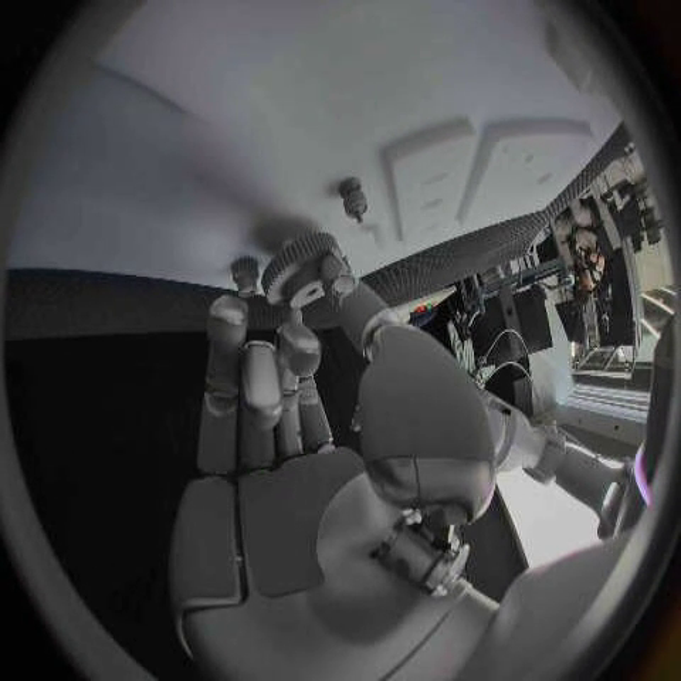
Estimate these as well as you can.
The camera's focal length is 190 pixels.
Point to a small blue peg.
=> I'd need a view that shows the small blue peg, and this one doesn't.
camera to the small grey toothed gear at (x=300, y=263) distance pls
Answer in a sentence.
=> It's roughly 0.115 meters from the lens.
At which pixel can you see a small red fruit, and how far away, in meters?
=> This photo doesn't show any small red fruit.
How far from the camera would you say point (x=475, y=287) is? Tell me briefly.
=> Maybe 0.895 meters.
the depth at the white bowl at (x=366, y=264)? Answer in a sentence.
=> I can't find the white bowl in this picture.
